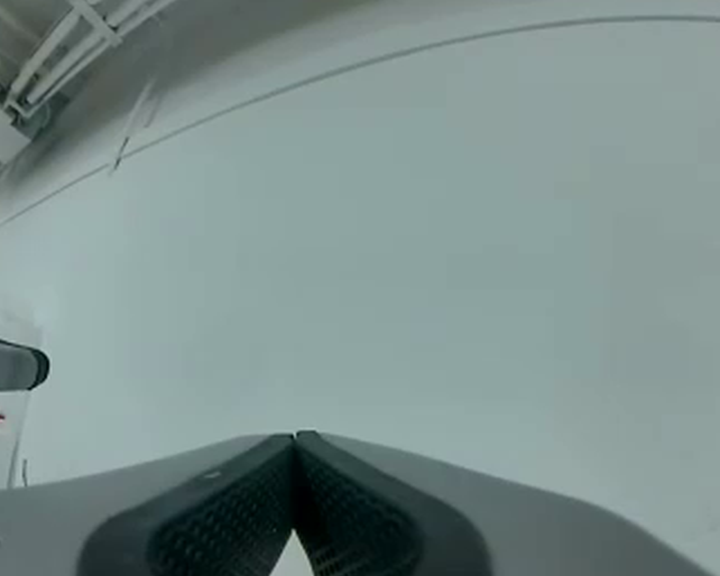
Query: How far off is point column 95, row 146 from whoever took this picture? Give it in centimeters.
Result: 164.8 cm.
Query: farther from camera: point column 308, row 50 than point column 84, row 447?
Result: Yes.
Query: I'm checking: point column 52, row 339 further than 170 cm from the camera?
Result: No.
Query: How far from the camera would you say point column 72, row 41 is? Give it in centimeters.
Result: 156.9 cm.
